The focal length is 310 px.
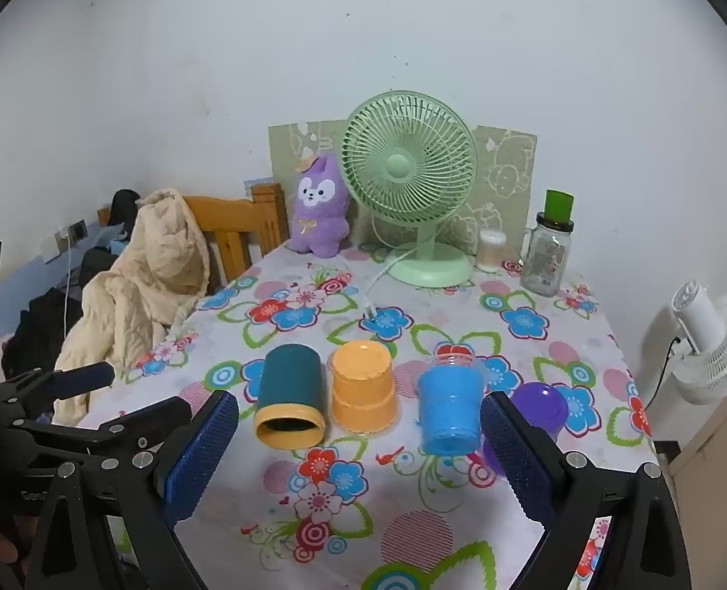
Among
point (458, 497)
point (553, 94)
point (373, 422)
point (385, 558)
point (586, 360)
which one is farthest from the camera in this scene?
point (553, 94)

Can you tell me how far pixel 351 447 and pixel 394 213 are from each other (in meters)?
0.35

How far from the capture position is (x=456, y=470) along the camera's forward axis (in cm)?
24.8

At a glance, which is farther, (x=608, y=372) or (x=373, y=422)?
(x=608, y=372)

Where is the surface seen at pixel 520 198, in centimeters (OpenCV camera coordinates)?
(33.0, -20.5, 57.0)

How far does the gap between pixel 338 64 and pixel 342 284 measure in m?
0.48

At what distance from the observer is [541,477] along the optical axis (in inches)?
2.47

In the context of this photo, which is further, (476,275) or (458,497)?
(476,275)

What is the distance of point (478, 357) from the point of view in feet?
1.25

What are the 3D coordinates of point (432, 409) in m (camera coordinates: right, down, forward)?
(0.063, 0.103, 0.261)

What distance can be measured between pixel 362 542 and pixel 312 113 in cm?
74.9

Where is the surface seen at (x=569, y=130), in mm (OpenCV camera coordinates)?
(417, -340, 461)

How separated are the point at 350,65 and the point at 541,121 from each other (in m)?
0.41

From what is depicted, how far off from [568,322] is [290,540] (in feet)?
1.63

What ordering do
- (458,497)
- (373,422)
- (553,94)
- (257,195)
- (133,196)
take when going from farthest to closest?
(133,196)
(257,195)
(553,94)
(373,422)
(458,497)

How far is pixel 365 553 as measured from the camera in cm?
18.4

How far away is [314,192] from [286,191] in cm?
14.3

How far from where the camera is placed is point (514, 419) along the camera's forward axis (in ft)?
0.29

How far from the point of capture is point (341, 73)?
0.54 m

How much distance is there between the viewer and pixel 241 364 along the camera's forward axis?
38.2 centimetres

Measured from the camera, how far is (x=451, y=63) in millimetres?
473

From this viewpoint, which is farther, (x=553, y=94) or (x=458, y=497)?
(x=553, y=94)

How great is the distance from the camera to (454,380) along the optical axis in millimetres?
268
